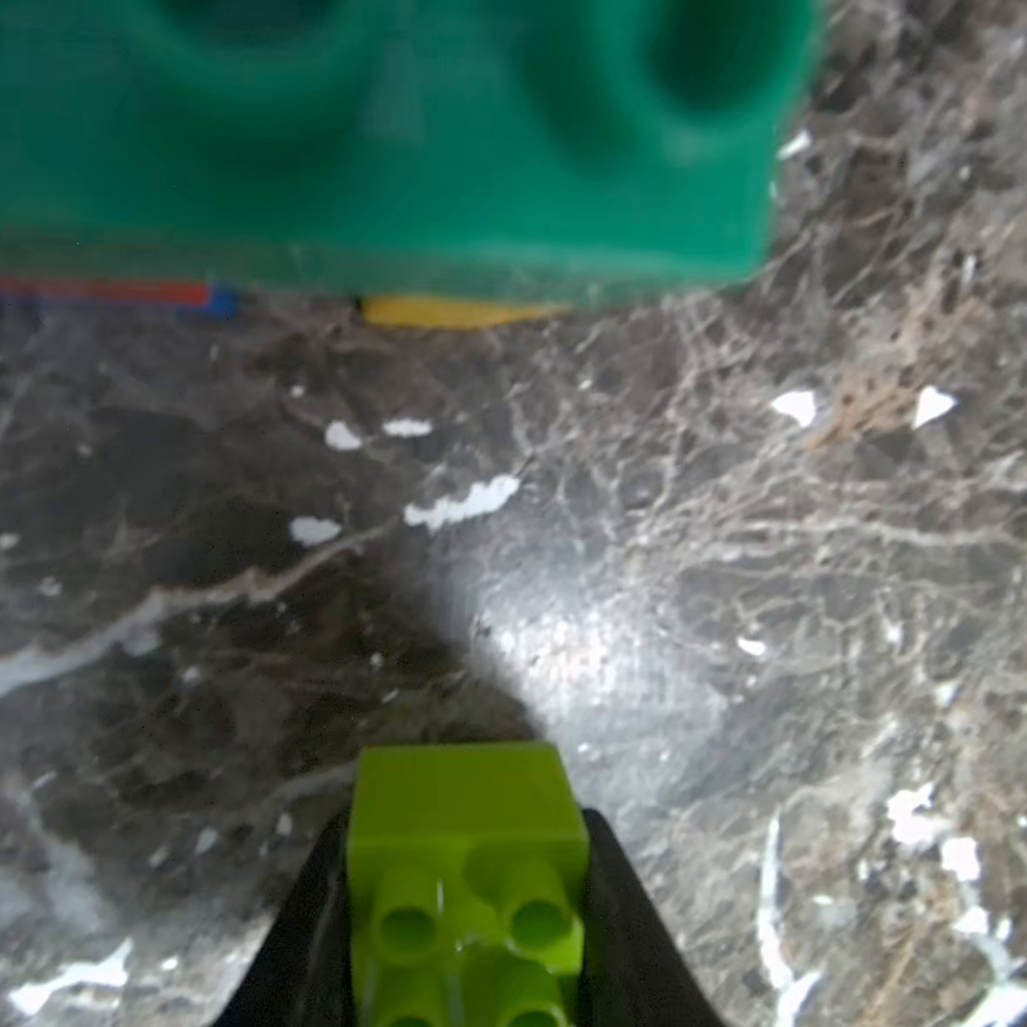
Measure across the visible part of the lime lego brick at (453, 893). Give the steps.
Actual span ≈ 3.1 cm
Edge pixels: (350, 893), (581, 893)
Apparent span = 581 - 350 = 231 px
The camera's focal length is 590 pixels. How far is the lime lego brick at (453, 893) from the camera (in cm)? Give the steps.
Depth = focal length · actual span / apparent span = 590 · 3.1 / 231 = 7.9 cm
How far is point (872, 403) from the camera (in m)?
0.10
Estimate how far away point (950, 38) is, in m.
0.09
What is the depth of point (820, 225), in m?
0.09
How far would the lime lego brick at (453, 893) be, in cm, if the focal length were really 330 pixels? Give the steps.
Depth = focal length · actual span / apparent span = 330 · 3.1 / 231 = 4.4 cm
